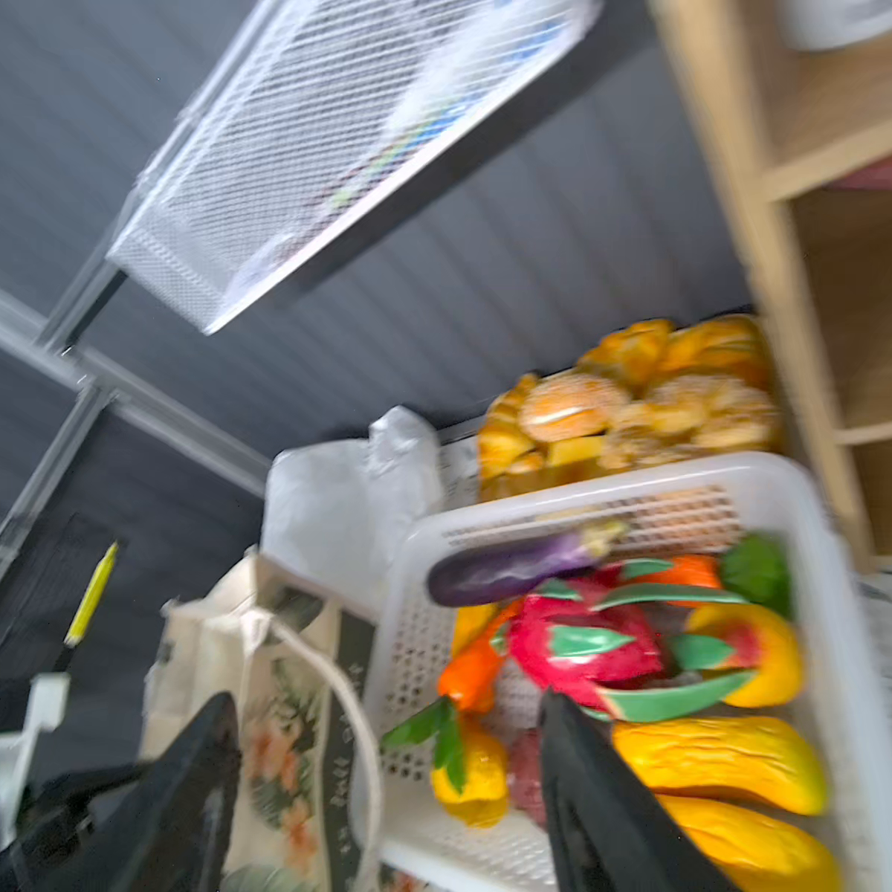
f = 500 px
If the two vertical halves of the frame changed places, would the part of the white basket at pixel (687, 506) be found to the left of the centre line?
Options: yes | no
Answer: yes
Turned upside down, would this picture show the eggplant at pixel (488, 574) on the gripper's left?
Options: no | yes
Answer: yes
If the white basket at pixel (687, 506) were pushed sideways toward the image's middle, would it go left or right?
Options: right | left
Answer: left
